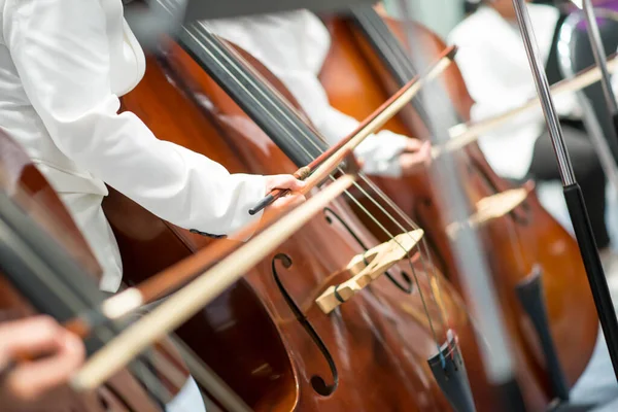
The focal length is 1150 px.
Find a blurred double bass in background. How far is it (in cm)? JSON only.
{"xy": [506, 239], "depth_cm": 316.2}
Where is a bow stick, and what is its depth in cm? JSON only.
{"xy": [194, 261], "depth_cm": 194.3}
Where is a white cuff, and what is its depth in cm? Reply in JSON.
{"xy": [246, 202], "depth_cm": 228.9}
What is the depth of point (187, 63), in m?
2.556
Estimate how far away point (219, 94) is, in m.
2.586
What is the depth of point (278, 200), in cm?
229.6
